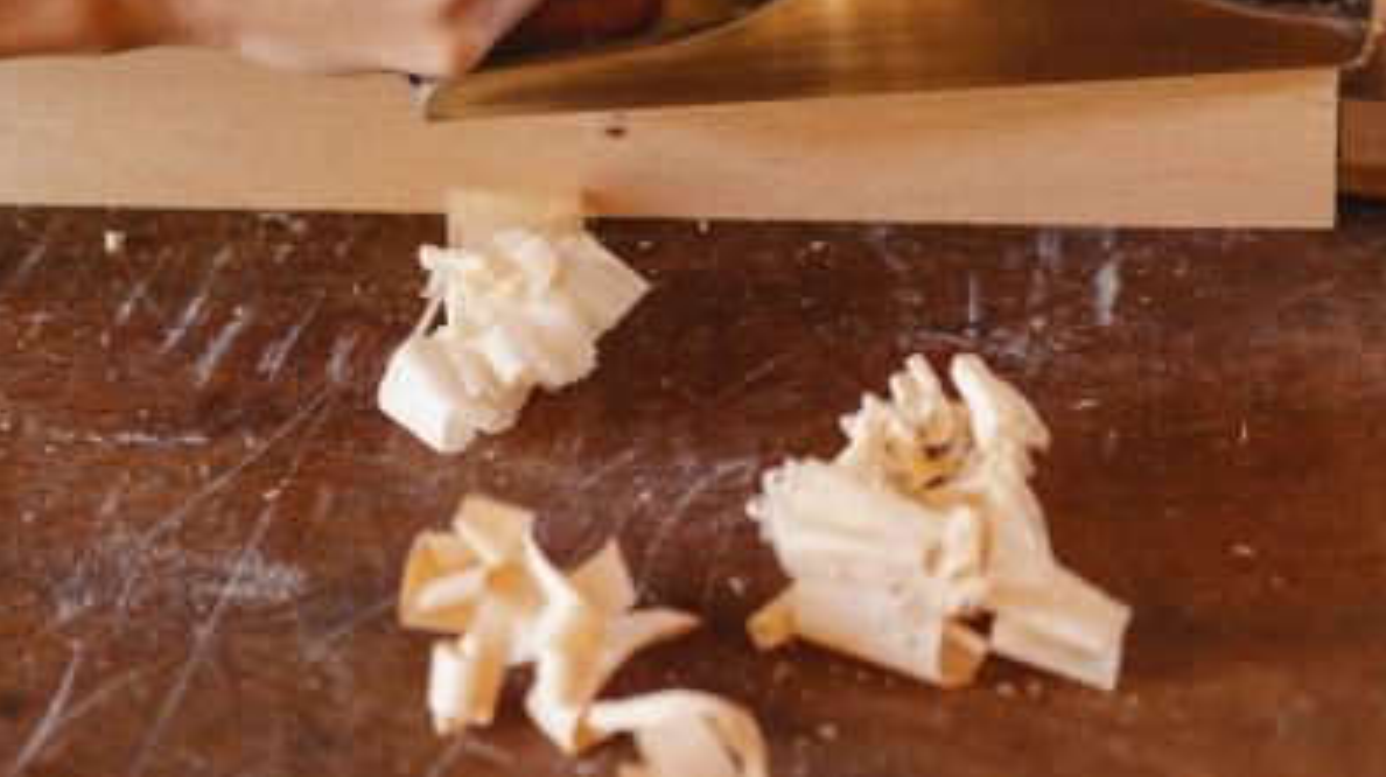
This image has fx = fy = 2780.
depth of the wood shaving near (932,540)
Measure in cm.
53.7 centimeters
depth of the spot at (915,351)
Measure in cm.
60.3 centimeters
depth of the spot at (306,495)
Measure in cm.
57.2 centimeters
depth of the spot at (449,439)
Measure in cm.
58.2 centimeters
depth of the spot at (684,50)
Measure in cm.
62.0 centimeters
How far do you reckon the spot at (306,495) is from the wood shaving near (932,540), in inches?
5.3 inches
